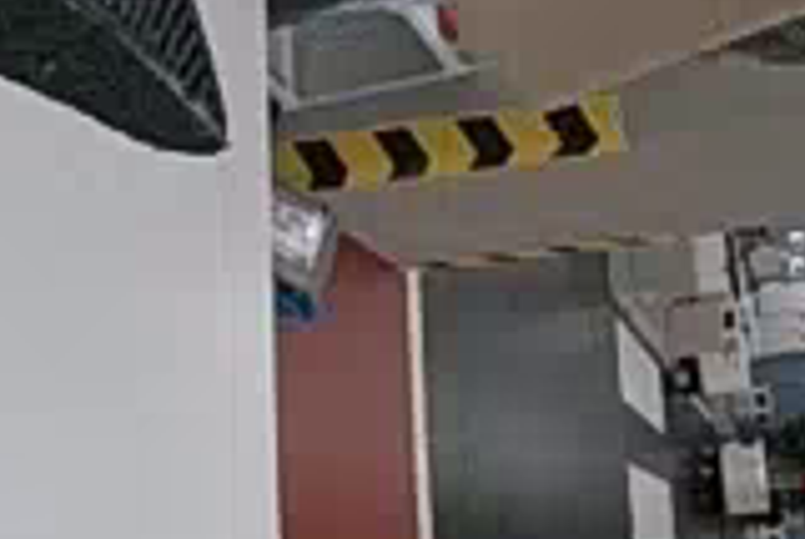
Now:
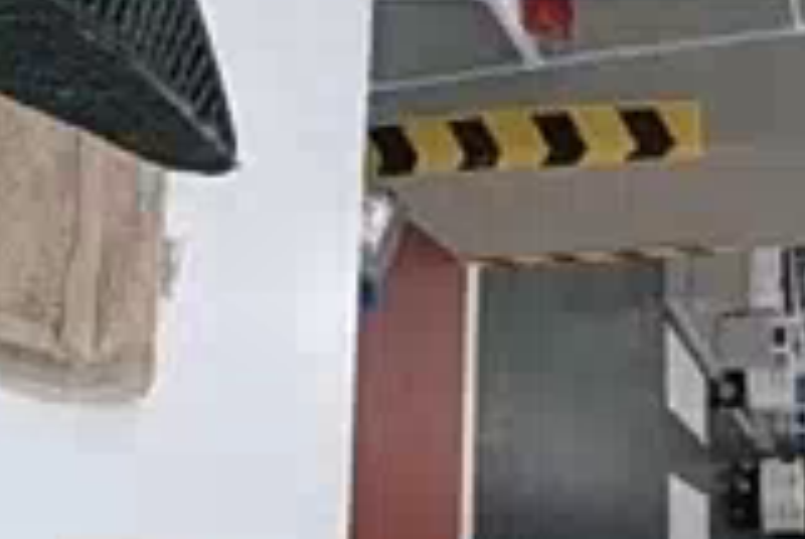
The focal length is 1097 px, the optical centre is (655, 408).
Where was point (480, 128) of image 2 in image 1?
[406, 137]
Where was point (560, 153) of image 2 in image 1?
[487, 156]
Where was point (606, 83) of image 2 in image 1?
[527, 83]
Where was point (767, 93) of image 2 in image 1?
[684, 84]
